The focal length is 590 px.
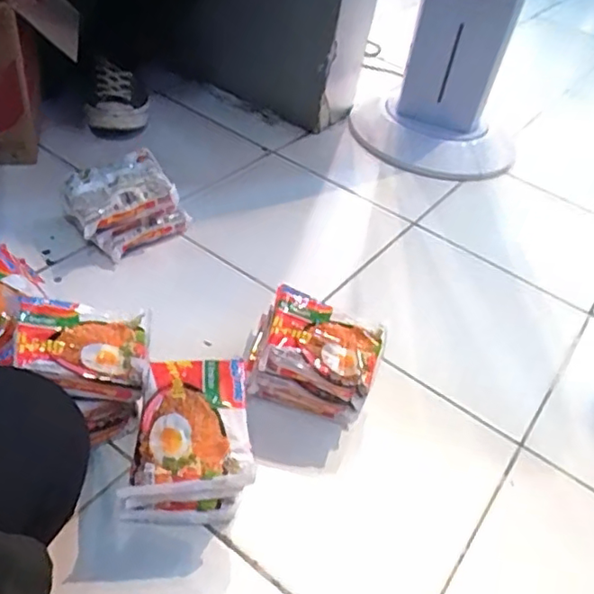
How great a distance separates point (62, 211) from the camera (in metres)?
0.862

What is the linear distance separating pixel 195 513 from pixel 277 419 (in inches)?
5.60

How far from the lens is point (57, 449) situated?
466 millimetres

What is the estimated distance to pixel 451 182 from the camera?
1.063m

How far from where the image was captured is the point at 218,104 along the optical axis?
3.941ft

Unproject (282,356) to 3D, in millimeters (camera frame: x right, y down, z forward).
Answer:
(-15, 60, 587)

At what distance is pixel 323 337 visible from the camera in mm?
606

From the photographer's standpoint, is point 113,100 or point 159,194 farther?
point 113,100

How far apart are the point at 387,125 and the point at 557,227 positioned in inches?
15.28

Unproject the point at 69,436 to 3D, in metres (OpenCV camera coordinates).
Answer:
(-0.182, 0.112, 0.473)

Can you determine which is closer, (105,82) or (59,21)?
(59,21)

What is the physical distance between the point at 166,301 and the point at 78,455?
32.8cm

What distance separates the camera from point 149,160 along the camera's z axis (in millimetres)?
804

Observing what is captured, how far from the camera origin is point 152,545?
53.1 centimetres

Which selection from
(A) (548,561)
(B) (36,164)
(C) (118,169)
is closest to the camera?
(A) (548,561)

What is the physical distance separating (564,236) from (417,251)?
419 mm

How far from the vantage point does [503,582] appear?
55.3 centimetres

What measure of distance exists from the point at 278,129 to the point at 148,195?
0.442m

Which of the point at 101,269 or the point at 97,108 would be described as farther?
the point at 97,108

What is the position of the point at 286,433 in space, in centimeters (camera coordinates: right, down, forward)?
(-1.1, 14.7, 63.4)

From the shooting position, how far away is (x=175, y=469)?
1.607 ft

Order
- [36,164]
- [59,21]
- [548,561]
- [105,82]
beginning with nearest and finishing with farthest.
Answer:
[548,561], [59,21], [36,164], [105,82]

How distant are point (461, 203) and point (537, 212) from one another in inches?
6.24
